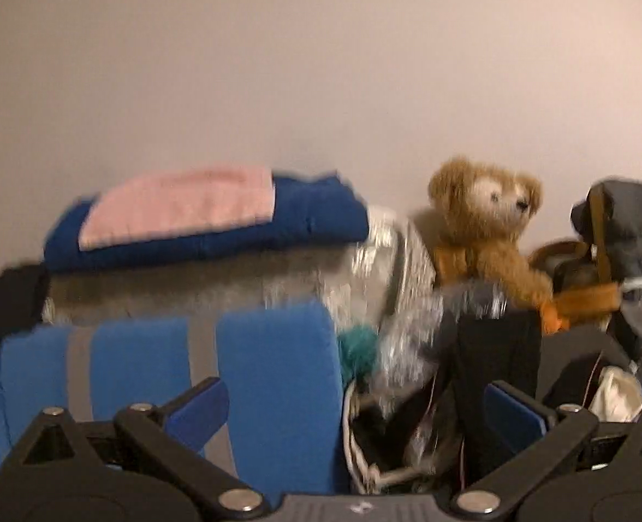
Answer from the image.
### Which has more distance from the camera: the spot at pixel (337, 100) or the spot at pixel (327, 476)?
spot at pixel (337, 100)

### Looking at this photo, is the spot at pixel (621, 139) or the spot at pixel (326, 320) farther from where the picture was taken?
spot at pixel (621, 139)

### Estimate the camera's range to the spot at pixel (547, 328). Answer in centimeters. Digits only.
58.6

### Check: the spot at pixel (613, 27) nearer than 200 cm to camera?
Yes

